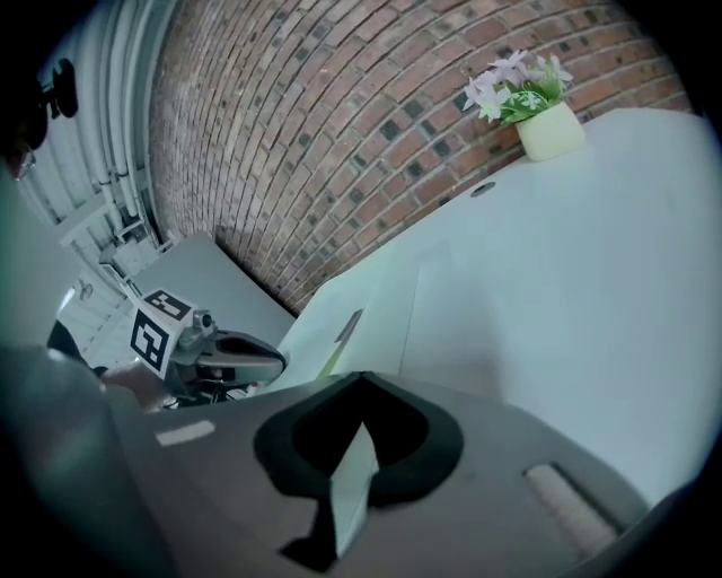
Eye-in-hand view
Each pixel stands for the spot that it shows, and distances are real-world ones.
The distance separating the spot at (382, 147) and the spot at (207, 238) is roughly 105 centimetres.
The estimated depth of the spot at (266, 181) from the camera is 53 centimetres.
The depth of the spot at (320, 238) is 63 centimetres.
